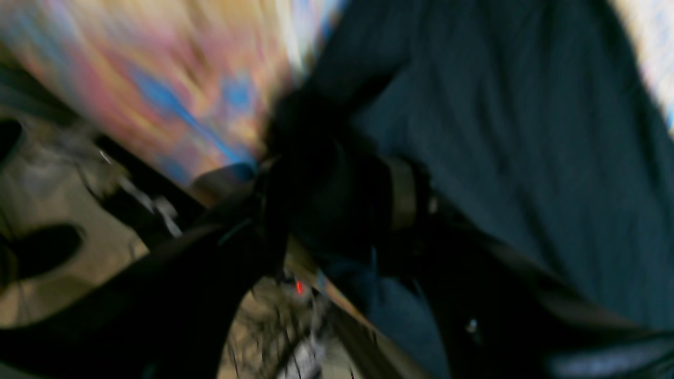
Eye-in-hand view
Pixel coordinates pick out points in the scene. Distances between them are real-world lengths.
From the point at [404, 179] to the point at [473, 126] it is 11.5 cm.
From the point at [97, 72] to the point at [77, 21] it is 2.1 cm.
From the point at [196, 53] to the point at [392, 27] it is 10.2 cm.
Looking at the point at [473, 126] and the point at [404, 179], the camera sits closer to the point at [404, 179].
